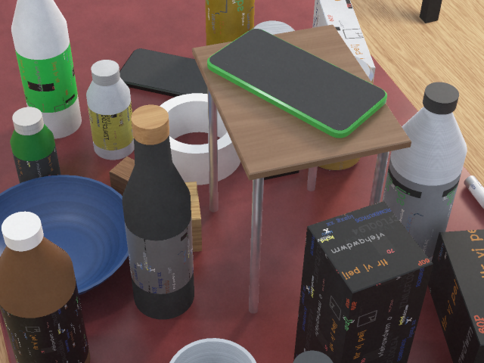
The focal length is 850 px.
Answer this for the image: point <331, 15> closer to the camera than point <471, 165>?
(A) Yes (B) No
A
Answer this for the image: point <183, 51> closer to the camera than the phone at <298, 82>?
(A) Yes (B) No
B
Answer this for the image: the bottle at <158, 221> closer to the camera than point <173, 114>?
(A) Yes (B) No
A
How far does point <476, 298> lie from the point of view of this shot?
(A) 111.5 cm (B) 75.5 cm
B
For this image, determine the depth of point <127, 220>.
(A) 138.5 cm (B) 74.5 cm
B
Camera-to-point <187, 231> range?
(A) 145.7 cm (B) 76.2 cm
B
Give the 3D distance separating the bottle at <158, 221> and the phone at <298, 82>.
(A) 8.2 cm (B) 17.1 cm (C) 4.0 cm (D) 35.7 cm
B
